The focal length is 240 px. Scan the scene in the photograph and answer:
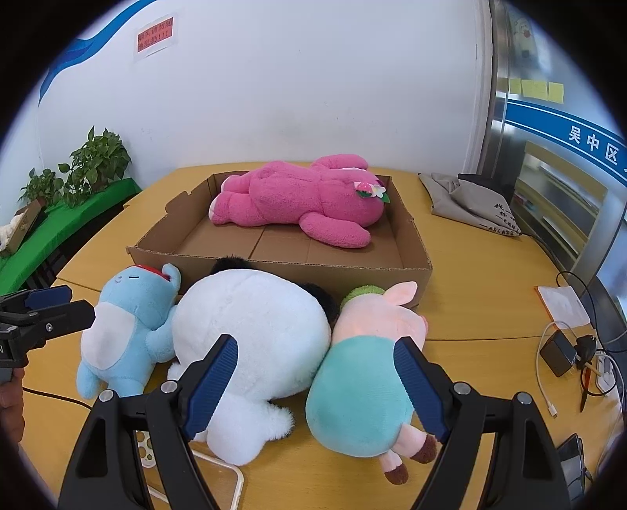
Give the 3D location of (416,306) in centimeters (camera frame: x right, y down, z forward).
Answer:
(14.9, 5.2, 33.0)

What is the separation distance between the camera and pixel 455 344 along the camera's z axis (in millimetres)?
285

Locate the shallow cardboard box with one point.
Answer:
[415, 251]

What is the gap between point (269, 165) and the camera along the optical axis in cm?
45.1

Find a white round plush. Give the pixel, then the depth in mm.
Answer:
(255,334), 180 mm

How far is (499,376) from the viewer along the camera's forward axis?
0.236m

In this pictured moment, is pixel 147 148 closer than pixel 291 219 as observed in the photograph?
No

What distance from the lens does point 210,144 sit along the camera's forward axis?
0.884 m

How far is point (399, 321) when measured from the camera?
21.4 cm

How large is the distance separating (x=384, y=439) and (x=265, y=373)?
10.5 centimetres

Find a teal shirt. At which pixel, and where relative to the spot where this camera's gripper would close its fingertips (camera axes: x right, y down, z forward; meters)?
[365,373], offset (0.038, 0.042, 0.042)

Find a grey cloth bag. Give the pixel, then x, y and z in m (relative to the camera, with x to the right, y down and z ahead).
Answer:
(470,204), at (0.440, -0.187, 0.559)

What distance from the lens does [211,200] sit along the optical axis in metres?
0.548

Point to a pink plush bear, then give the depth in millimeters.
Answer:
(298, 198), 432 millimeters

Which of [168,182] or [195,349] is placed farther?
[168,182]

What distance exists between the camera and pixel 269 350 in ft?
0.586

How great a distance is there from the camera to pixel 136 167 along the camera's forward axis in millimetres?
953

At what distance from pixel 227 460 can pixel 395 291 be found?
0.806 ft

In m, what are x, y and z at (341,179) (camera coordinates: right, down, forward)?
(0.049, -0.169, 0.423)

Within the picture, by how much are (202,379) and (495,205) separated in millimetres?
827

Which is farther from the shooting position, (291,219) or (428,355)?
(291,219)

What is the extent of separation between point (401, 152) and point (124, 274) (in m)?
0.972

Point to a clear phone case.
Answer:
[220,483]
